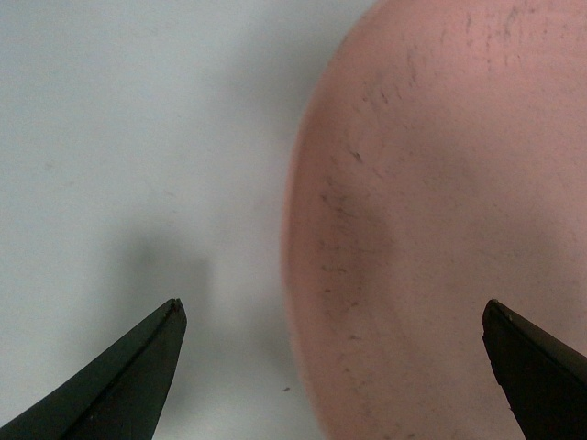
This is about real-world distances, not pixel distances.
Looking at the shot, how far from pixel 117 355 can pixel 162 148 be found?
7.9cm

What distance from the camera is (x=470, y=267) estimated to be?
0.130 m

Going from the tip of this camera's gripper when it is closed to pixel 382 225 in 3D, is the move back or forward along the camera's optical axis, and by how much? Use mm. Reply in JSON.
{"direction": "forward", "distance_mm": 25}

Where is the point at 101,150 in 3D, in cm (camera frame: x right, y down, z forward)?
(-6.9, -2.7, 13.0)

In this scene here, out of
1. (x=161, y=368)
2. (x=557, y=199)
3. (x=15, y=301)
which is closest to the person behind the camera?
(x=161, y=368)

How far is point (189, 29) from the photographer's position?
0.462 feet

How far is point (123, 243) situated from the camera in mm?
125

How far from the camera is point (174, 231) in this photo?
128mm

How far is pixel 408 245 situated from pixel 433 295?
19 mm

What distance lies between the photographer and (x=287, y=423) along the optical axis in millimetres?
122

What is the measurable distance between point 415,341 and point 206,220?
0.272 ft

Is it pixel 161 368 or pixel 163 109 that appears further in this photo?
pixel 163 109

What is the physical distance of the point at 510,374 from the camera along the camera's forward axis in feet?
0.291

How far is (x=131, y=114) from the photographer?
0.437 feet

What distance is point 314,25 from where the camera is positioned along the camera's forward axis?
5.77 inches

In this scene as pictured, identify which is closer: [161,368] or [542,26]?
[161,368]

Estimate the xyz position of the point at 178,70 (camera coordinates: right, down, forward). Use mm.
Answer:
(-44, -59, 138)

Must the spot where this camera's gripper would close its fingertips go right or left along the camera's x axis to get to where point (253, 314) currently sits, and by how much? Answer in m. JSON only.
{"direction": "left", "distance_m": 0.023}

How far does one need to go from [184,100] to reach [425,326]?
118mm

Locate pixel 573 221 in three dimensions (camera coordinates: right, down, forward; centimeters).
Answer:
(10.7, -0.2, 13.9)

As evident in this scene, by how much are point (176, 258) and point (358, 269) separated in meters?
0.062

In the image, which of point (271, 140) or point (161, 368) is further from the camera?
point (271, 140)

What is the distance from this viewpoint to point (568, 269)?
0.135 metres

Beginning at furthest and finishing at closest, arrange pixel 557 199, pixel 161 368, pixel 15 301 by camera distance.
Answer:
pixel 557 199 > pixel 15 301 > pixel 161 368

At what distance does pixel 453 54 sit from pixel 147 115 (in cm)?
11.6

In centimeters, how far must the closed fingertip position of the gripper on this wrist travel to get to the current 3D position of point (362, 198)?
4.2

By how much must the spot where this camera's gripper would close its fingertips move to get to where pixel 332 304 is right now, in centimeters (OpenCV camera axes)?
(0.4, 0.4, 1.7)
